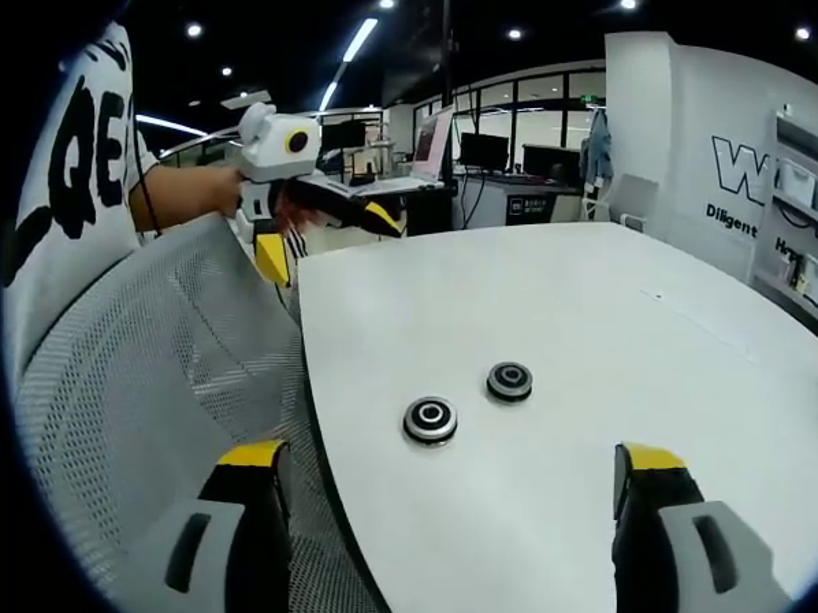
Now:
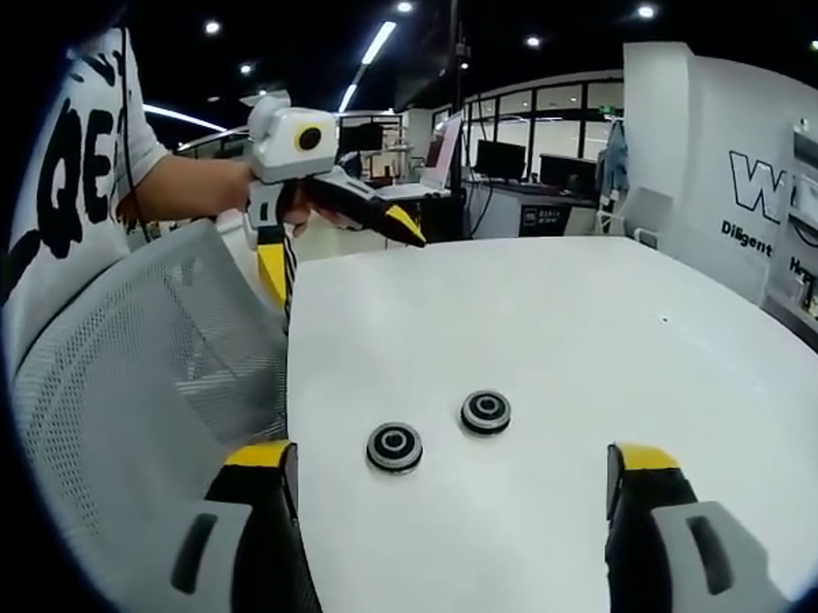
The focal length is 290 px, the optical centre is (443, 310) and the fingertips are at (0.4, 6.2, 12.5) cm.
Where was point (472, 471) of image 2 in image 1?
[500, 439]
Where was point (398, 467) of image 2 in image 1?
[435, 439]
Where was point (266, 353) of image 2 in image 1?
[277, 351]
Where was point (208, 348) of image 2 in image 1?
[223, 344]
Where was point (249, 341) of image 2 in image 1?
[261, 336]
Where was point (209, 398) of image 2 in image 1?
[226, 396]
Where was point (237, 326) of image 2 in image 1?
[249, 321]
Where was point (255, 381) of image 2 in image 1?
[270, 375]
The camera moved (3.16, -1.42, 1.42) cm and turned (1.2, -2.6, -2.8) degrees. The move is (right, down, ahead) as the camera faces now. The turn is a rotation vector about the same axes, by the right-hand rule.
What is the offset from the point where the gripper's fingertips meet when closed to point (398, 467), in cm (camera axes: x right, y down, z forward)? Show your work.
Match in image 1: (435, 439)
Lens distortion: too large to triangulate
Depth ≈ 18.9 cm
Right of the camera ≈ -3.3 cm
Down from the camera ≈ 11.5 cm
From the fingertips = (right, down, depth) - fingertips = (-3.3, 11.5, 18.9) - (0.4, 6.2, 12.5) = (-3.7, 5.3, 6.4) cm
Between the fingers? no
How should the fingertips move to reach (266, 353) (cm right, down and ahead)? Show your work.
Match in image 1: (277, 351)
Lens distortion: too large to triangulate
Depth ≈ 28.7 cm
Right of the camera ≈ -20.5 cm
Down from the camera ≈ 4.9 cm
From the fingertips = (right, down, depth) - fingertips = (-20.5, 4.9, 28.7) - (0.4, 6.2, 12.5) = (-20.9, -1.3, 16.2) cm
Between the fingers? no
